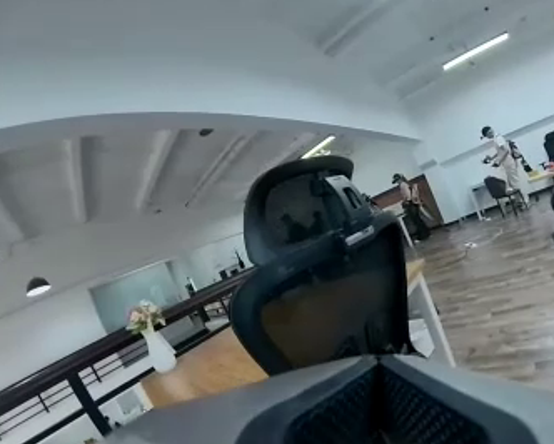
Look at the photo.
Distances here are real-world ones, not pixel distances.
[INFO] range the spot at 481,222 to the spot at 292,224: 4.93 m
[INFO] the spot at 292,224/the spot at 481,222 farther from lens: The spot at 481,222
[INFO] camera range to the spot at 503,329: 1.07 m
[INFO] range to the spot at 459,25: 2.73 m
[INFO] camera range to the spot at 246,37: 2.29 m
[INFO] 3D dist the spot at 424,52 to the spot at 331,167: 4.71 m
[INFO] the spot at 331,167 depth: 0.52 m
